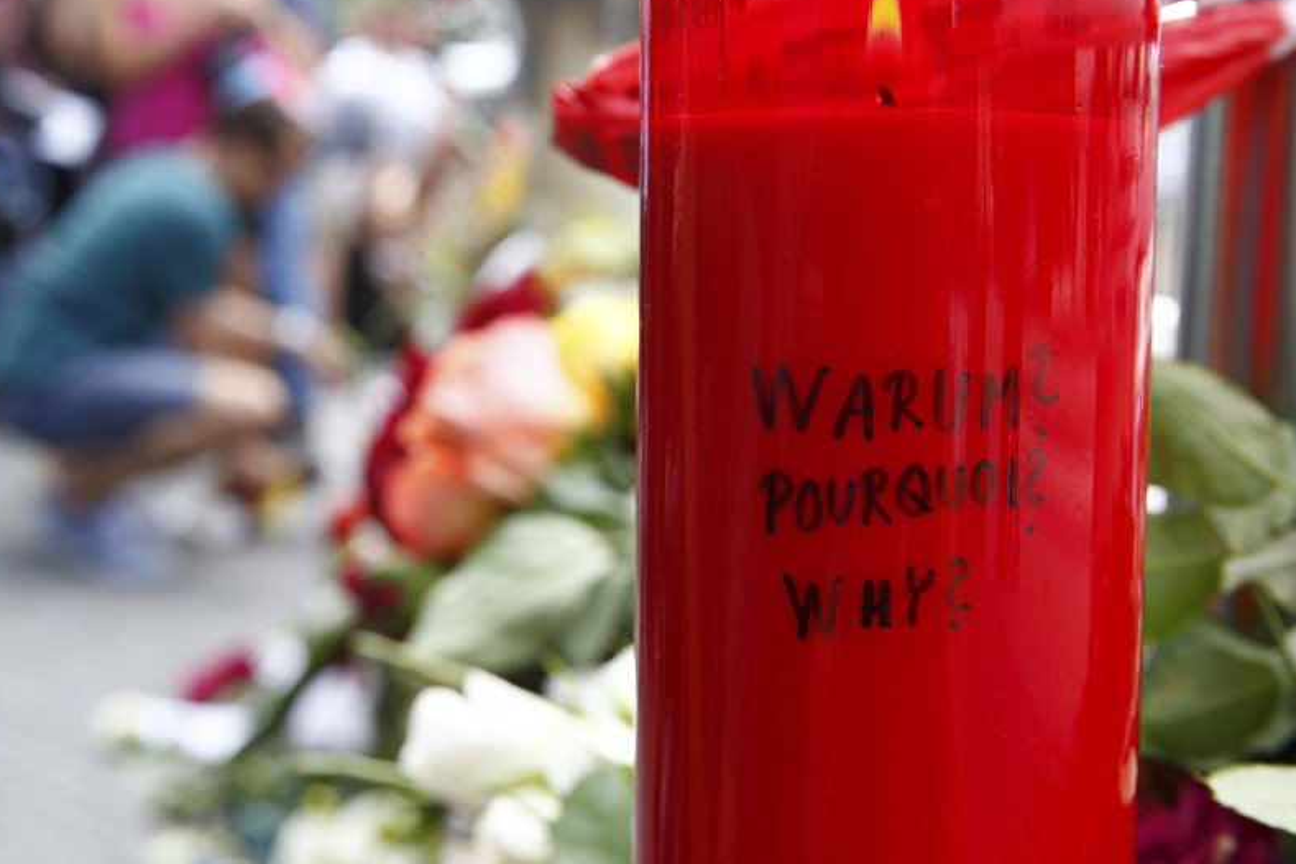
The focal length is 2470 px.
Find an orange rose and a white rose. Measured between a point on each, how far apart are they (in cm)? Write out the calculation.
Orange rose: at (478, 436), depth ≈ 77.4 cm
White rose: at (491, 741), depth ≈ 68.6 cm
Difference in the image plane ≈ 8.5 cm
Depth difference = 77.4 - 68.6 = 8.8 cm
Distance = √(difference in the image plane² + depth difference²) = √(8.5² + 8.8²) = 12.2 cm
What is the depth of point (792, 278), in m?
0.596
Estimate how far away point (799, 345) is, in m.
0.596
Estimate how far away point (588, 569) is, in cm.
73.6
